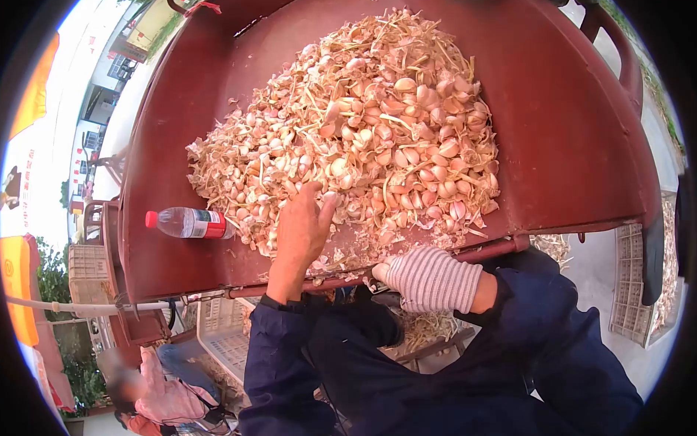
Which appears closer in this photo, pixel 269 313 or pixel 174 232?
pixel 269 313

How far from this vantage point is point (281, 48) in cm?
54.9

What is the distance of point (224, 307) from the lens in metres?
0.937

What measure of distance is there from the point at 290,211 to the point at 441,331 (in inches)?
25.82

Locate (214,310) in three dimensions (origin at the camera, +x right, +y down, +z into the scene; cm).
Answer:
(-61.6, 42.1, 85.1)

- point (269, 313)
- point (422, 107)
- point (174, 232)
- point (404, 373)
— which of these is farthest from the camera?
point (174, 232)

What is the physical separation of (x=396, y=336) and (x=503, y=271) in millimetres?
539

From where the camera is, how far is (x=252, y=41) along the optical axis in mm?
644

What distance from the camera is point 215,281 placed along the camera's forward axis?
0.468 meters

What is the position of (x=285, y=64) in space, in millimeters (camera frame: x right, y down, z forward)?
(-170, -420, 502)

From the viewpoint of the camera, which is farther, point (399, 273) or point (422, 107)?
point (422, 107)

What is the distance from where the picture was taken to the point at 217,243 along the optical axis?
492 millimetres

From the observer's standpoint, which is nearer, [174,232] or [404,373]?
[404,373]

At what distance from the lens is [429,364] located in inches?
25.46

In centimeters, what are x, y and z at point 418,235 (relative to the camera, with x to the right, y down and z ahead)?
(10.7, 2.6, 34.0)

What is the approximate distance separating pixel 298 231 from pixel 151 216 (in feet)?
0.999

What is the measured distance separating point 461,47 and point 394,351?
2.882ft

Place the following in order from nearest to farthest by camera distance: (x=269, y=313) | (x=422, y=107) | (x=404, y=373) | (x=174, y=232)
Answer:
(x=269, y=313)
(x=422, y=107)
(x=404, y=373)
(x=174, y=232)

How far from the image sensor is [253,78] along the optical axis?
56.7 centimetres

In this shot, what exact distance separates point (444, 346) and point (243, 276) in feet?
2.153

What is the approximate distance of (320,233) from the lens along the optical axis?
0.300m

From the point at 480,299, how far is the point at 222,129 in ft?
2.022

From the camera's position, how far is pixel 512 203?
0.918 feet
